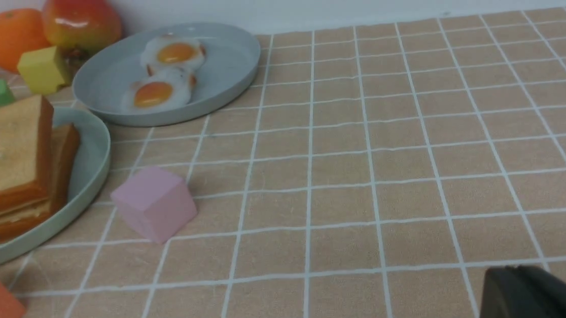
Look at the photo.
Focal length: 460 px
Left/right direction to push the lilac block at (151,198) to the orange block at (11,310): left.
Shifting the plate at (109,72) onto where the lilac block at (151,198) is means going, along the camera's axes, 0.119 meters right, 0.130 meters down and 0.190 meters back.
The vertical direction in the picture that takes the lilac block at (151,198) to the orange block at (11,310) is down.
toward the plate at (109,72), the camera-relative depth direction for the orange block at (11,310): farther
